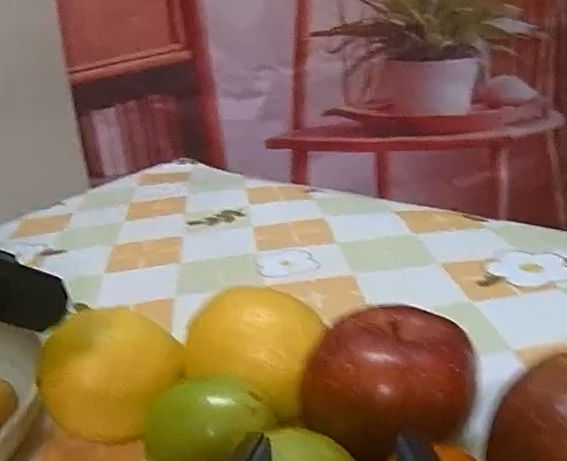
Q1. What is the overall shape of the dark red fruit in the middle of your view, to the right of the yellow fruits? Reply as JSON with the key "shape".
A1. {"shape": "round"}

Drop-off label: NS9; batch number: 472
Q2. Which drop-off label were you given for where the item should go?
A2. NS9

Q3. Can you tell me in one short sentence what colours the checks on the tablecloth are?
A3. The checks are orange, pale green and white.

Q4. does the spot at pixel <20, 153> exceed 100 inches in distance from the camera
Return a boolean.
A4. false

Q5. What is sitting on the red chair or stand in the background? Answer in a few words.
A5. A potted plant in a white pot.

